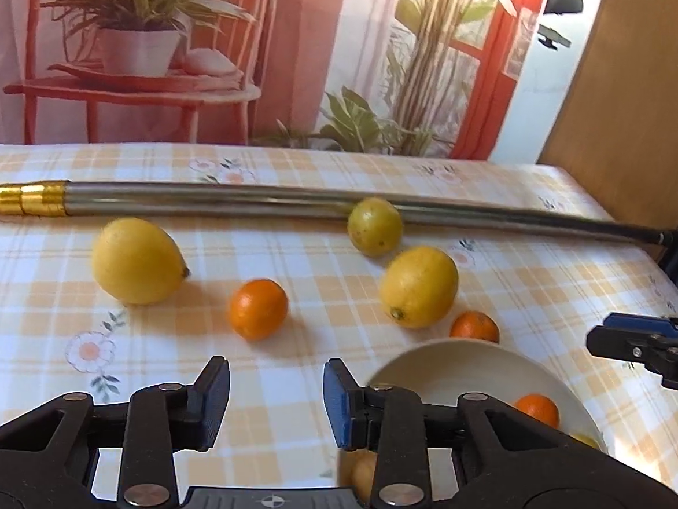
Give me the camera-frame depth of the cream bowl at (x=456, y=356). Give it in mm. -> It's 267 mm away.
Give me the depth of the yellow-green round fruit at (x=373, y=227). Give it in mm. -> It's 339 mm away.
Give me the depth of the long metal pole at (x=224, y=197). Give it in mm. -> It's 356 mm away.
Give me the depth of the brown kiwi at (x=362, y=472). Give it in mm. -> It's 199 mm away.
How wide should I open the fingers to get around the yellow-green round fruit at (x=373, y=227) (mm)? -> 47 mm or so.
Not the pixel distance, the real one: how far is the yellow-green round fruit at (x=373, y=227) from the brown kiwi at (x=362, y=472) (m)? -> ~0.197 m
